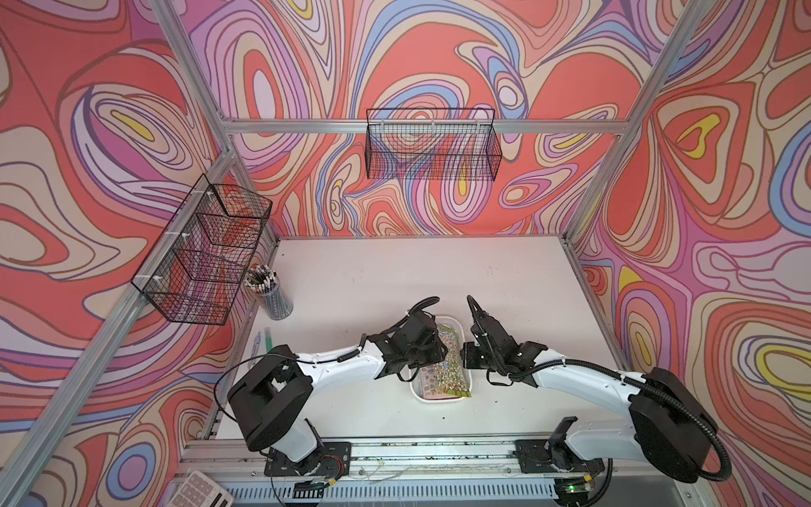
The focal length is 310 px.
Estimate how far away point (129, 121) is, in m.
0.62
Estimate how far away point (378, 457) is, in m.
0.76
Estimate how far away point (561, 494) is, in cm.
71.6
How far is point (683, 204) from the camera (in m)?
0.75
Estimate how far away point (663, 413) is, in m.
0.43
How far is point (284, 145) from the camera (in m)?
0.97
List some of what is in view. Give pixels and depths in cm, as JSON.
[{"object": "bundle of pens in cup", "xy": [260, 279], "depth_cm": 90.4}, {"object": "aluminium base rail", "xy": [476, 469], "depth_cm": 73.6}, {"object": "mesh pen cup", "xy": [280, 306], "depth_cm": 96.3}, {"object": "white keypad device", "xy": [198, 490], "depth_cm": 69.3}]
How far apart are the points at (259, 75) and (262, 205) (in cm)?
34.0
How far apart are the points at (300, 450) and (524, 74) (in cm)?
104.9
